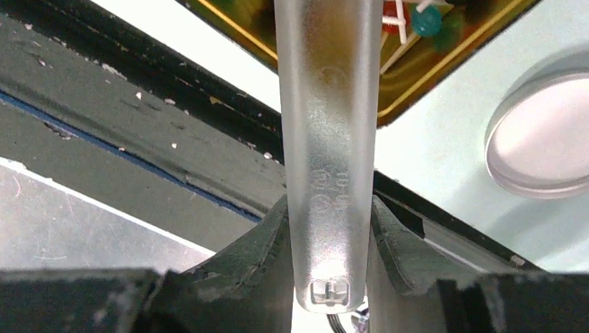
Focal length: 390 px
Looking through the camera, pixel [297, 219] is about 113 mm away.
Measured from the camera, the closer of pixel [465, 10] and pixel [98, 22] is pixel [465, 10].
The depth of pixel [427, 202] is 279 mm.
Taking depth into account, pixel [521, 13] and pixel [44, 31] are 235 mm apart.
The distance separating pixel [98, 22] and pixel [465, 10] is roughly 194 mm.
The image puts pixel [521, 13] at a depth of 121 mm.
